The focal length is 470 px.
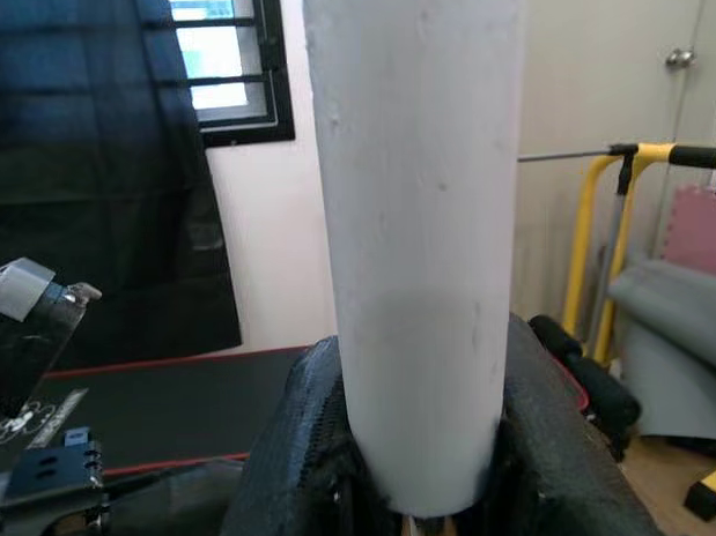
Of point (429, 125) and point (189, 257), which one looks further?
point (189, 257)

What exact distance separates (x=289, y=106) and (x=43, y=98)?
1.458 ft

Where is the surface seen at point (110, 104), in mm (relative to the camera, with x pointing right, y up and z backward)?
(-457, 303, -856)

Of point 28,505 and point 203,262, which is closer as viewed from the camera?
point 28,505

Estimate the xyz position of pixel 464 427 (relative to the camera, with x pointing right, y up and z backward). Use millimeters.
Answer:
(14, -21, -61)

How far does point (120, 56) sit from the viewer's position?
0.844 m

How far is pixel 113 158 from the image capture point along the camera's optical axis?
88.7cm

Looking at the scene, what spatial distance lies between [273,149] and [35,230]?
1.593 ft

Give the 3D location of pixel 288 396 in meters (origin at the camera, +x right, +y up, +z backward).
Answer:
(-0.010, -0.019, -0.070)

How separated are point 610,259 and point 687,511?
59.5 centimetres

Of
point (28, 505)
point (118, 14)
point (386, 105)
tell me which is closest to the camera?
point (386, 105)

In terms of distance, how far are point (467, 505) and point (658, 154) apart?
120.8 centimetres

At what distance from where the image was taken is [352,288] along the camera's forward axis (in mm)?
59

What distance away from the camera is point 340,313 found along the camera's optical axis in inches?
2.44

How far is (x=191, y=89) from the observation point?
3.010ft

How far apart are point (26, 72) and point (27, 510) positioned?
0.894 meters

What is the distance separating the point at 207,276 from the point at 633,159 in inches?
39.30

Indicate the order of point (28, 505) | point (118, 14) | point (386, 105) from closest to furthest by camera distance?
point (386, 105) → point (28, 505) → point (118, 14)

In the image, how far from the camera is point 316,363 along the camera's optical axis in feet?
0.246

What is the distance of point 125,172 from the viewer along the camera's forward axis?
2.953ft

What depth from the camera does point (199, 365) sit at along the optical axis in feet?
2.703

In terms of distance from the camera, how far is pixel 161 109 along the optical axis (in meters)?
0.885

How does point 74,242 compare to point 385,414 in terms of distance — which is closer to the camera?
point 385,414
